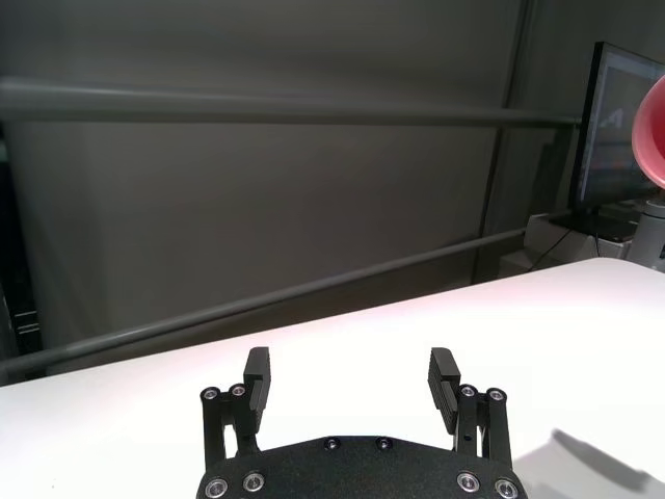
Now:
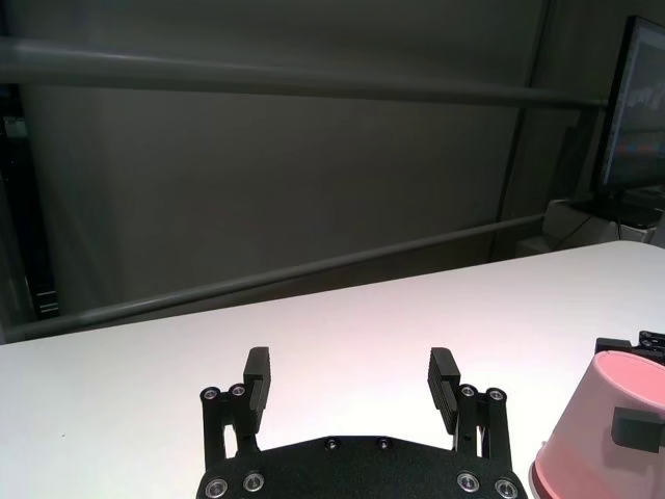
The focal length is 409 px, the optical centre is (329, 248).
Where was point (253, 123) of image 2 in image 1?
[238, 148]
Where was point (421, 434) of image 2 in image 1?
hidden
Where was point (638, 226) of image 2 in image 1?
[615, 239]
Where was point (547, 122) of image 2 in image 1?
[524, 139]
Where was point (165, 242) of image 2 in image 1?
[152, 269]
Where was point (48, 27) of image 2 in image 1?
[32, 60]
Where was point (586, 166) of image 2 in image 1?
[563, 182]
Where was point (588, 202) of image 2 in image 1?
[567, 216]
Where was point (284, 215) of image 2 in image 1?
[271, 238]
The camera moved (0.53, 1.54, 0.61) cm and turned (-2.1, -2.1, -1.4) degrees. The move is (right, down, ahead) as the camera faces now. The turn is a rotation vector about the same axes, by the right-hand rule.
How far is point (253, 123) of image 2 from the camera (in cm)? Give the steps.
In image 1: (238, 148)
Lens distortion: small
With the camera's turn undone = (238, 148) rotated by (2.1, 2.1, 1.4) degrees = (255, 131)
Disparity in y = 131 - 123 = 8 px, too small to triangulate
Depth ~ 83.8 cm
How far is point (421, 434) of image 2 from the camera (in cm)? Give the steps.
In image 1: hidden, so can't triangulate
Depth ~ 29.3 cm
